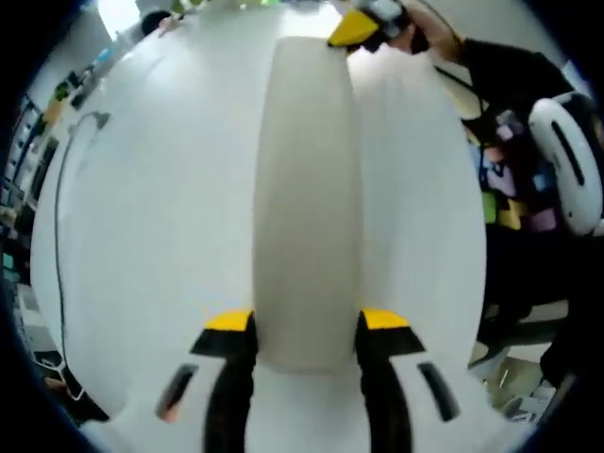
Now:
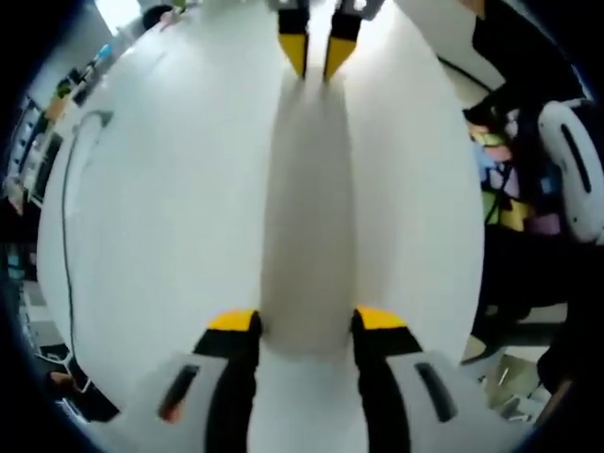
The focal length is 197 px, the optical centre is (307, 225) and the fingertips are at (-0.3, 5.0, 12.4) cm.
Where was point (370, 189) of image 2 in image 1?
[372, 189]
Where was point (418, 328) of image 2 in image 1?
[421, 330]
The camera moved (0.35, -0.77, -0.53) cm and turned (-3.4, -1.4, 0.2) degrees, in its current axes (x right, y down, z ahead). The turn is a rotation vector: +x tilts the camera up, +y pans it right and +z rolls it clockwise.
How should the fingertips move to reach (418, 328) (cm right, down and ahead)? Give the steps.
Same point in image 1: (421, 330)
Lens distortion: too large to triangulate
Estimated depth ~ 13.0 cm
Right of the camera ~ 9.3 cm
Down from the camera ~ 8.7 cm
Offset = (right, down, depth) - fingertips = (9.3, 8.7, 13.0) - (-0.3, 5.0, 12.4) = (9.6, 3.7, 0.6) cm
Would closing now pinch that exact spot? no
